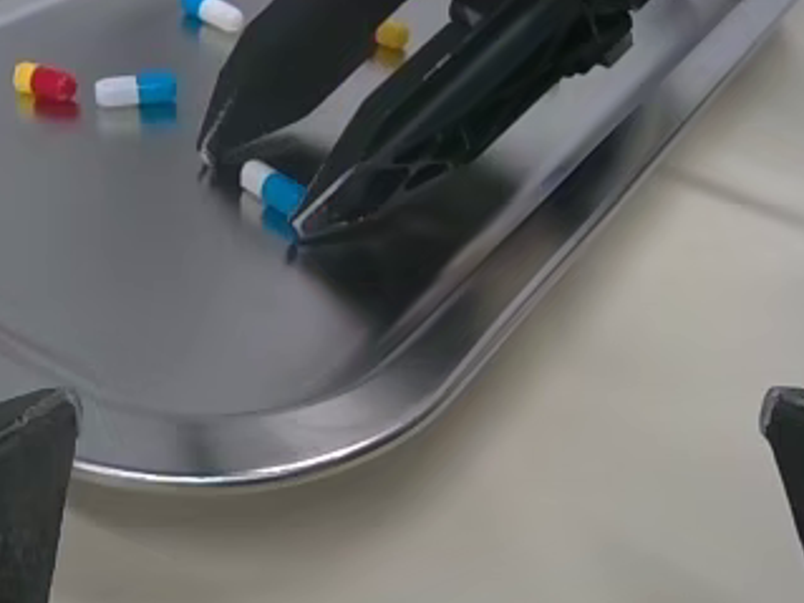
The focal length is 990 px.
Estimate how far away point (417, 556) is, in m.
0.16
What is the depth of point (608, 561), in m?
0.17
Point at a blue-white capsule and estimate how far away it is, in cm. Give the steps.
Location: (155, 87)
Edges: (96, 92), (176, 86)
Size in the image = sqrt((176 - 96)**2 + (92 - 86)**2) = 80 px
Actual size ~ 2.1 cm
Distance from the camera = focal length * actual size / size in the image = 990 * 2.1 / 80 = 26.0 cm
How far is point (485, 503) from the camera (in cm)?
17.3
